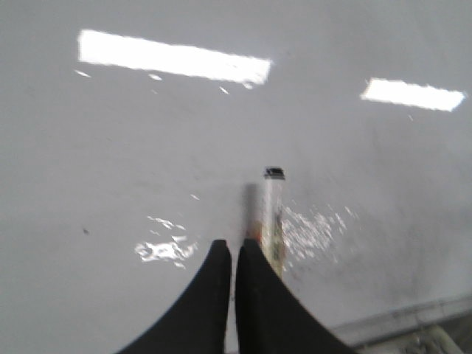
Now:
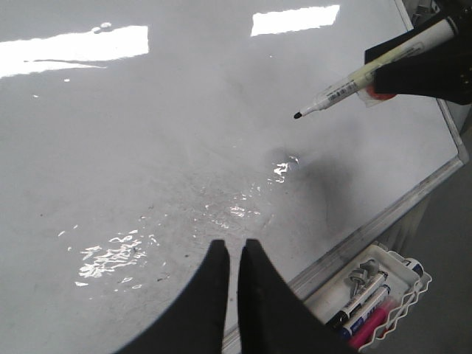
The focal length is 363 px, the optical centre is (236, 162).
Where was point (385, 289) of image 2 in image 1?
out of view
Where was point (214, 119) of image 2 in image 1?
[343, 150]
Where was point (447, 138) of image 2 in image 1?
out of view
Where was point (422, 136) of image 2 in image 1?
out of view
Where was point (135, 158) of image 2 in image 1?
[273, 160]
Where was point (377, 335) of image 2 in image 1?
out of view
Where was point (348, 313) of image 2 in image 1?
out of view
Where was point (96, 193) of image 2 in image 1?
[239, 176]
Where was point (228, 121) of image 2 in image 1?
[354, 157]
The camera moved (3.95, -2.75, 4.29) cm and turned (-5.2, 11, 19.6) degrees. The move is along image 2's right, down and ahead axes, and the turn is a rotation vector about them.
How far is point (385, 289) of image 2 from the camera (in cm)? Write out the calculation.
In image 1: out of view, so can't triangulate
Estimated depth ≈ 53.2 cm
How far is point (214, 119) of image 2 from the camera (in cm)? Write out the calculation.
In image 1: (343, 150)
Lens distortion: small
Without the rotation = (343, 150) rotated by (5.2, -11, -19.6) degrees = (257, 96)
Shift in x = 257 - 214 = 43 px
Pixels from centre = 257 - 236 = 21 px
Depth = (focal length · move right - pixels from centre · move ahead) / shift = (363 · 3.95 - 21 · 4.29) / 43 = (1433.85 - 90.09) / 43 = 1343.76 / 43 = 31.3 cm
